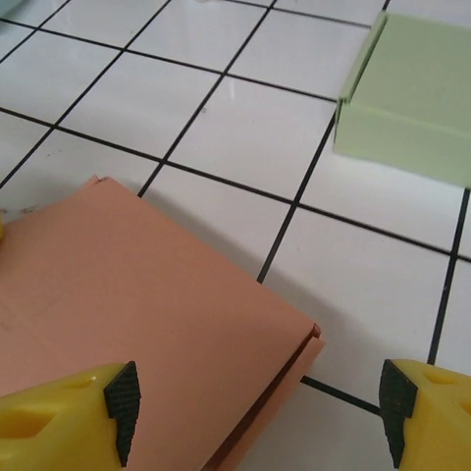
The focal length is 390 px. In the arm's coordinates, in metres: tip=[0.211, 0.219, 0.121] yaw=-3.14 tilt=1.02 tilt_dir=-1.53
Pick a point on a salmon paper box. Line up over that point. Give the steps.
Salmon paper box: pixel (91, 282)
Where the gripper would land: (268, 419)
Error right in the image ~ -0.080 m
Error up in the image ~ 0.059 m
Image right, in the arm's axes = (cos(yaw), sin(yaw)) = (cos(-3.14), sin(-3.14)) = (-1.000, -0.002)
Image up, in the arm's axes = (-sin(yaw), cos(yaw)) = (0.002, -1.000)
Move = error right * image right + error up * image up = -0.080 * (-1.000, -0.002) + 0.059 * (0.002, -1.000) = (0.080, -0.059) m
Goal = tip + move = (0.211, 0.219) + (0.080, -0.059) = (0.291, 0.160) m
Distance to move = sqrt(0.080**2 + (-0.059)**2) = 0.099 m
Lined up before moving (within 0.02 m)? 0.099 >= 0.02, so no
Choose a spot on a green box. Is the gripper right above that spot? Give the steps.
Green box: pixel (456, 105)
Where the gripper would land: (268, 419)
Error right in the image ~ 0.118 m
Error up in the image ~ 0.170 m
Image right, in the arm's axes = (cos(yaw), sin(yaw)) = (cos(-3.14), sin(-3.14)) = (-1.000, -0.002)
Image up, in the arm's axes = (-sin(yaw), cos(yaw)) = (0.002, -1.000)
Move = error right * image right + error up * image up = 0.118 * (-1.000, -0.002) + 0.170 * (0.002, -1.000) = (-0.118, -0.170) m
Goal = tip + move = (0.211, 0.219) + (-0.118, -0.170) = (0.093, 0.049) m
Distance to move = sqrt((-0.118)**2 + (-0.170)**2) = 0.207 m
Lined up (within 0.02 m)? 0.207 >= 0.02, so no
